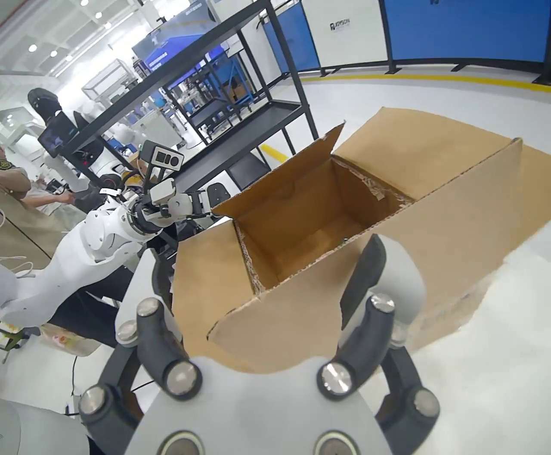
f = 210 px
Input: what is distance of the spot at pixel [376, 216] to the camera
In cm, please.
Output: about 35cm
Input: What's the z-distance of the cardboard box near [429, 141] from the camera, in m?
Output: about 0.27m
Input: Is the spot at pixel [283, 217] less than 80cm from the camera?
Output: yes
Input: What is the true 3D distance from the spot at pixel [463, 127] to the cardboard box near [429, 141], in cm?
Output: about 4cm
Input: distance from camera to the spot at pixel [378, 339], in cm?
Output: about 6cm
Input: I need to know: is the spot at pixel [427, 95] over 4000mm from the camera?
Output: no
